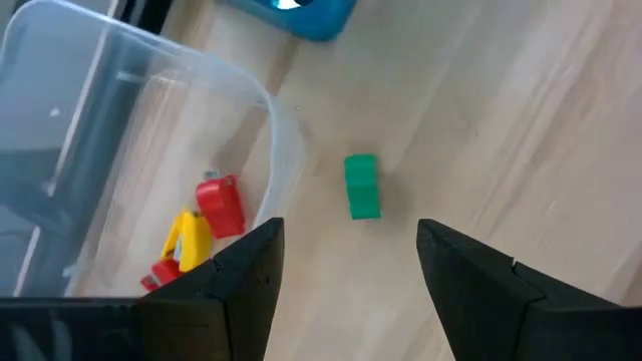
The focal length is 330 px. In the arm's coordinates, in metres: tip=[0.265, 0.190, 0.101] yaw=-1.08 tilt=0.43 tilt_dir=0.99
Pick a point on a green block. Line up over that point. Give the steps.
Green block: at (359, 164)
Going straight down, the gripper lands at: (372, 219)
Error right in the image ≈ -0.006 m
Error up in the image ≈ 0.031 m
Image right, in the arm's axes = (cos(yaw), sin(yaw)) = (cos(-1.08), sin(-1.08)) = (0.471, -0.882)
Image up, in the arm's axes = (-sin(yaw), cos(yaw)) = (0.882, 0.471)
Move = error right * image right + error up * image up = -0.006 * (0.471, -0.882) + 0.031 * (0.882, 0.471) = (0.025, 0.020) m
Goal = tip + move = (0.265, 0.190) + (0.025, 0.020) = (0.290, 0.210) m
Length of the move = sqrt(0.025^2 + 0.020^2) = 0.032 m
Lined up to begin with (within 0.02 m)? 0.032 >= 0.02, so no
